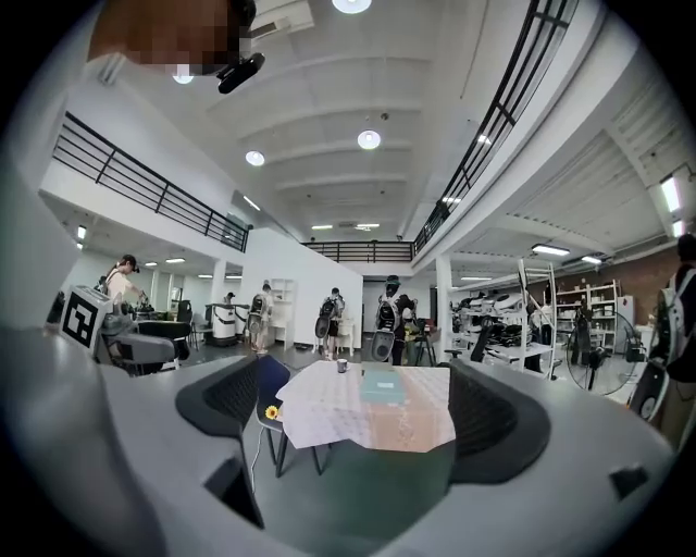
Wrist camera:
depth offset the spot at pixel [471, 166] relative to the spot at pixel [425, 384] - 4.0 feet
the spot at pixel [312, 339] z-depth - 14.4 feet
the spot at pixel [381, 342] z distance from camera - 7.5 feet
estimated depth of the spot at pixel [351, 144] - 14.8 feet
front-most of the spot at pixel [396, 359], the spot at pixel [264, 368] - the spot at pixel [264, 368]
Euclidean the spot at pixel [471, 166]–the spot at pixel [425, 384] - 11.1 feet
